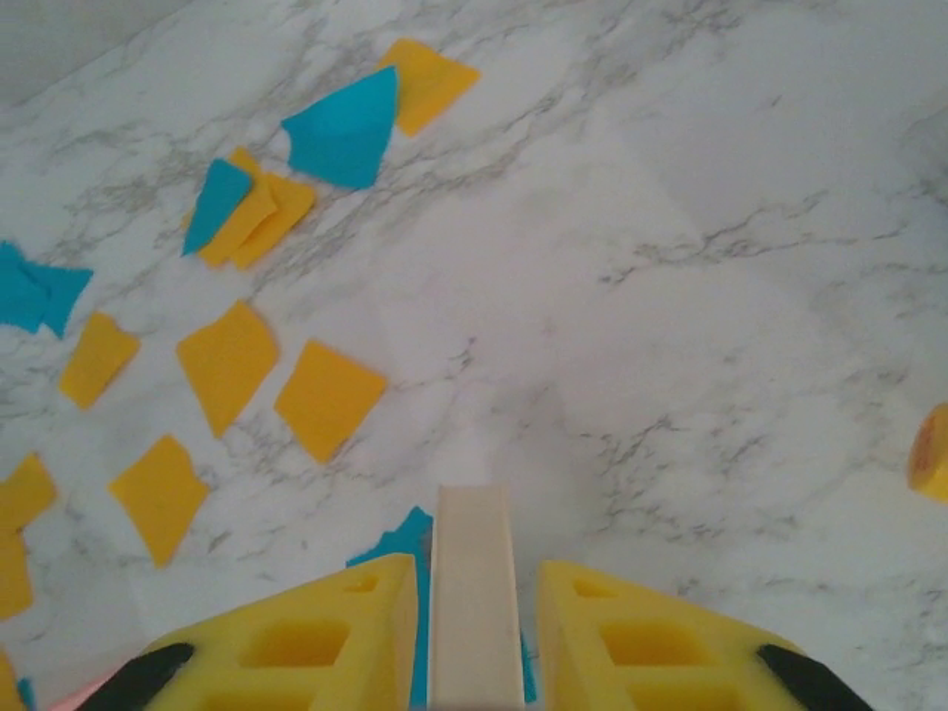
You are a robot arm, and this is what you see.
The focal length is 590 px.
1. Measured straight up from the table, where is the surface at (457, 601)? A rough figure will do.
It's 15 centimeters up.
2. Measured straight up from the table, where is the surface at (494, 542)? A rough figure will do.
Its height is 14 centimeters.
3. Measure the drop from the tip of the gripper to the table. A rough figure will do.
The drop is 15 centimeters.
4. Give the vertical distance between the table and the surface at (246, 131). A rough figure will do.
Its height is 0 centimeters.
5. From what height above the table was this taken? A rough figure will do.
The camera is at 24 centimeters.
